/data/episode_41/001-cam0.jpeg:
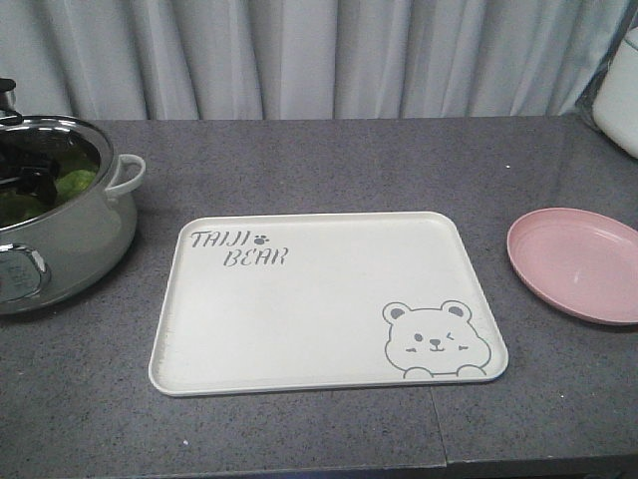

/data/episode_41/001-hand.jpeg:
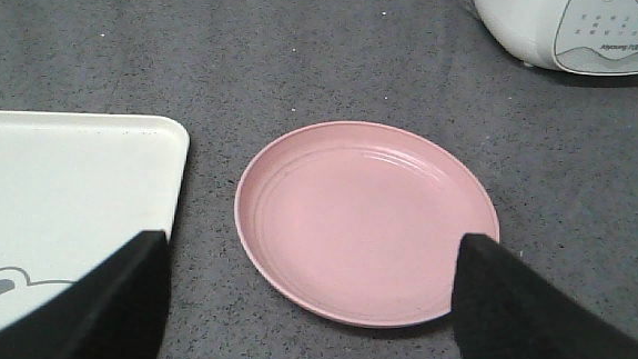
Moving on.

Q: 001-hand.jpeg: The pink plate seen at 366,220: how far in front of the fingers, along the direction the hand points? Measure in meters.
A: 0.275 m.
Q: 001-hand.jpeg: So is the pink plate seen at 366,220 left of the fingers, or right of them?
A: Right.
